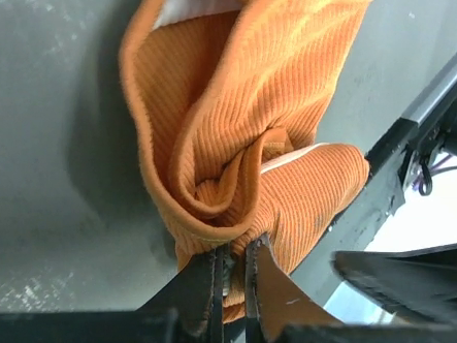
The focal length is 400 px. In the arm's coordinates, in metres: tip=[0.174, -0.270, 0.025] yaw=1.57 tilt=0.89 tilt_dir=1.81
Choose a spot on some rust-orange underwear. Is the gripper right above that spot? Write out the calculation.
Rust-orange underwear: at (238, 95)
Going straight down, the gripper lands at: (200, 219)
Offset right in the image ~ 0.003 m
Offset up in the image ~ 0.057 m
Image right, in the arm's axes = (cos(yaw), sin(yaw)) = (cos(1.57), sin(1.57)) = (0.001, 1.000)
Image up, in the arm's axes = (-sin(yaw), cos(yaw)) = (-1.000, 0.001)
Move = offset right * image right + offset up * image up = 0.003 * (0.001, 1.000) + 0.057 * (-1.000, 0.001) = (-0.057, 0.003) m
Target = tip + move = (0.174, -0.270) + (-0.057, 0.003) = (0.117, -0.267) m
Length of the move = sqrt((-0.057)**2 + 0.003**2) = 0.057 m
Lined up (within 0.02 m)? 0.057 >= 0.02, so no
